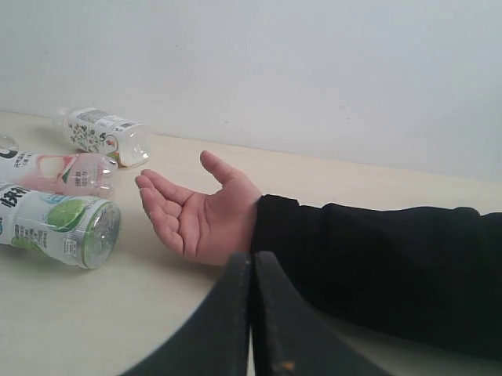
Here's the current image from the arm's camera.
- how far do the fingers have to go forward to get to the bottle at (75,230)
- 7.5in
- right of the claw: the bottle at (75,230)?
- no
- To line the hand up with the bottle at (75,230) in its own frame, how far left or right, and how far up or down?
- left by 5.7in, down by 3.4in
